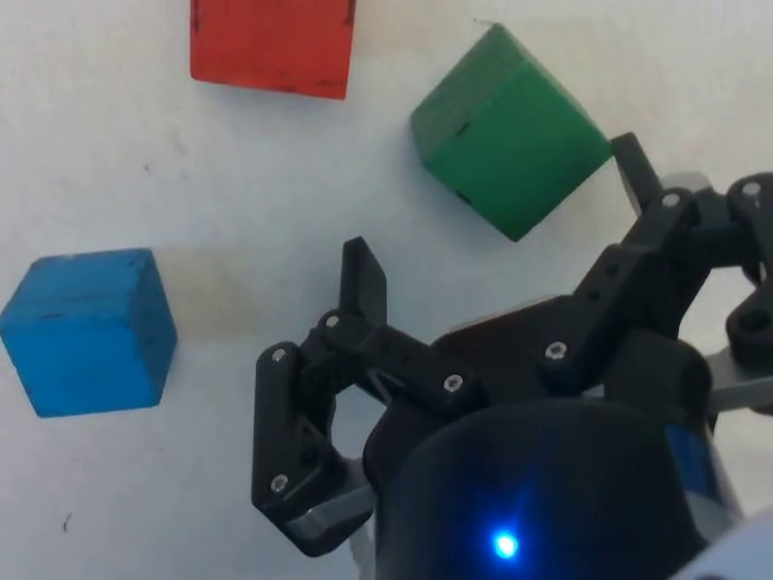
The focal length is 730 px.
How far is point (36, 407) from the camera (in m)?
0.302
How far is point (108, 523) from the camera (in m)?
0.417
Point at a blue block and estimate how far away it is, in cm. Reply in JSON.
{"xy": [87, 325], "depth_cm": 28.2}
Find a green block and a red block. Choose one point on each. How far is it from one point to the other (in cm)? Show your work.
Green block: at (500, 132), depth ≈ 25.2 cm
Red block: at (278, 45), depth ≈ 23.0 cm
Offset across the image ≈ 7.6 cm
Depth offset = 25.2 − 23.0 = 2.2 cm
Straight-line distance = √(offset across the image² + depth offset²) = √(7.6² + 2.2²) = 7.9 cm
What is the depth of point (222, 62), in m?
0.231
